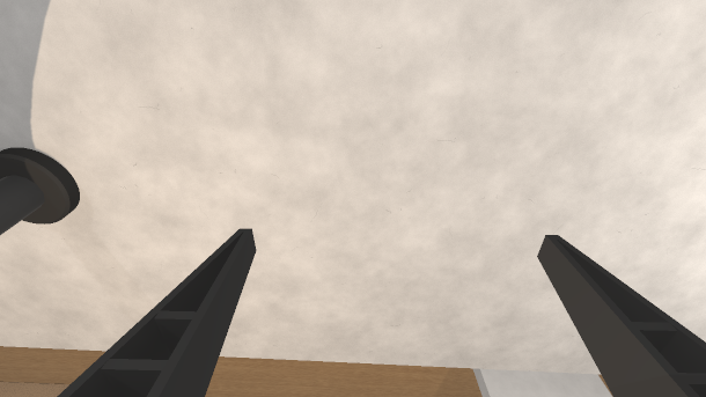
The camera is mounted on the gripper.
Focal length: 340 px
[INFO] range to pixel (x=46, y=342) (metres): 0.536
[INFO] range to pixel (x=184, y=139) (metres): 0.367
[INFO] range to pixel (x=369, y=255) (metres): 0.458
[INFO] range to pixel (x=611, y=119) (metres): 0.366
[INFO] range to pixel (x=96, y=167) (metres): 0.382
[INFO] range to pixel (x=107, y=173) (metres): 0.386
